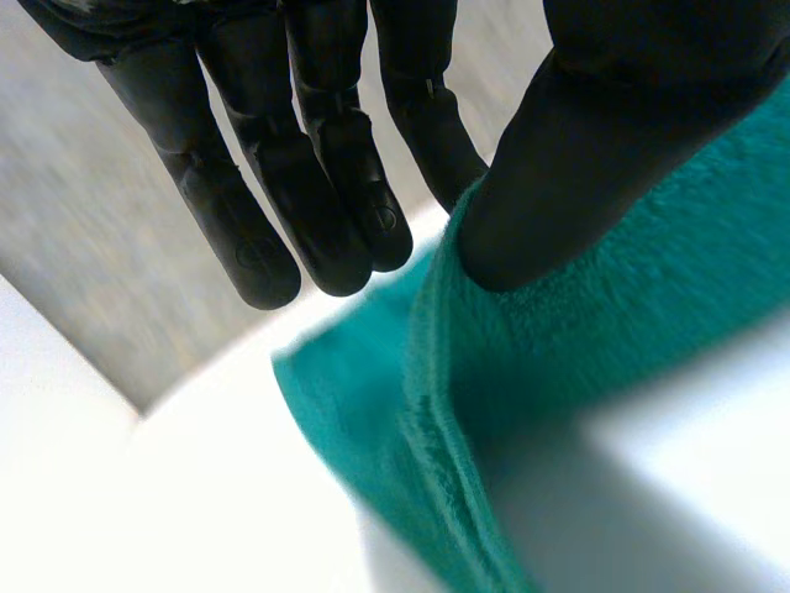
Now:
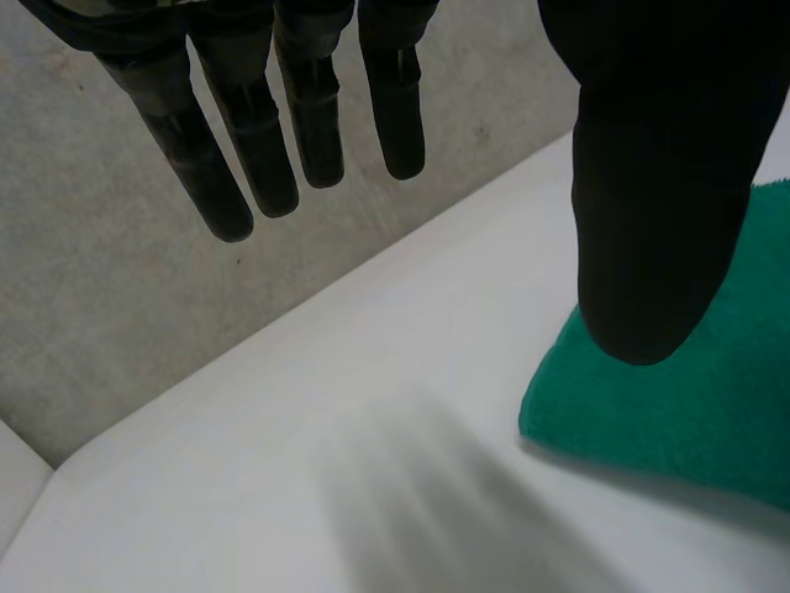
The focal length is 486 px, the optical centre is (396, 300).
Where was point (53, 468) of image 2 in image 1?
[141, 409]
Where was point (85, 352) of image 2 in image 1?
[167, 293]
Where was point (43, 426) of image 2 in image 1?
[130, 371]
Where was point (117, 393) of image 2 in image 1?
[200, 336]
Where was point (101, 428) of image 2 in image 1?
[186, 373]
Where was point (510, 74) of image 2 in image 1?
out of view
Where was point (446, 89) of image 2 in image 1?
out of view
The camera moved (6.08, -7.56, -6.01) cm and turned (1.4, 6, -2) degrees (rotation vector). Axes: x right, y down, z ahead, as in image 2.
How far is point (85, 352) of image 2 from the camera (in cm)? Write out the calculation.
Same point in image 1: (167, 293)
Lens distortion: small
Without the rotation = (167, 293) rotated by (-1.4, -6, 2) degrees = (102, 295)
Parallax in y = 295 - 352 = -57 px
Pixels from centre = 295 - 300 = -5 px
Depth = (focal length × move down - pixels from centre × move ahead) / parallax = (486 × (-7.56) - (-5) × (-6.01)) / (-57) = (-3674.16 - 30.05) / (-57) = -3704.21 / (-57) = 65.0 cm
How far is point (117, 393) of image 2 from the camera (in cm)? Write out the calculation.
Same point in image 1: (200, 336)
Lens distortion: small
Without the rotation = (200, 336) rotated by (-1.4, -6, 2) degrees = (136, 342)
Parallax in y = 342 - 393 = -51 px
Pixels from centre = 342 - 300 = 42 px
Depth = (focal length × move down - pixels from centre × move ahead) / parallax = (486 × (-7.56) - 42 × (-6.01)) / (-51) = (-3674.16 - (-252.42)) / (-51) = -3421.74 / (-51) = 67.1 cm
